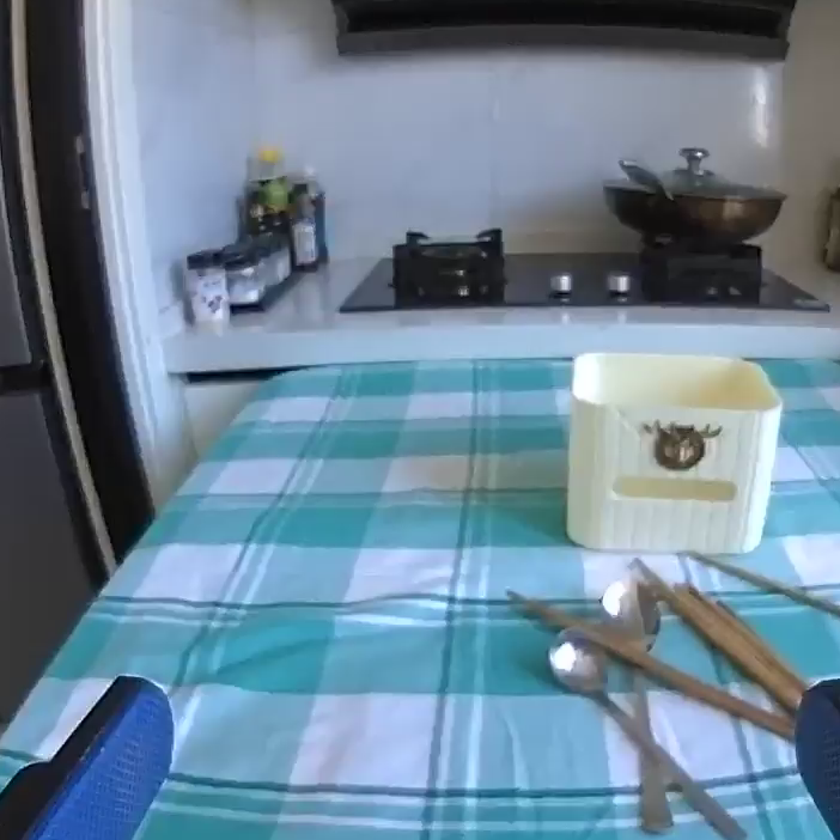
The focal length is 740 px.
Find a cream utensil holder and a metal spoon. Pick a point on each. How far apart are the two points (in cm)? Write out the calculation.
Cream utensil holder: pixel (670, 440), depth ~ 53.2 cm
Metal spoon: pixel (578, 662), depth ~ 44.2 cm
Offset across the image ~ 16.1 cm
Depth offset = 53.2 - 44.2 = 9.0 cm
Total distance = sqrt(offset across the image**2 + depth offset**2) = sqrt(16.1**2 + 9.0**2) = 18.4 cm
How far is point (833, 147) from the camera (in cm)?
135.8
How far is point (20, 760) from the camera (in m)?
0.375
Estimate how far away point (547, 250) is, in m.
1.491
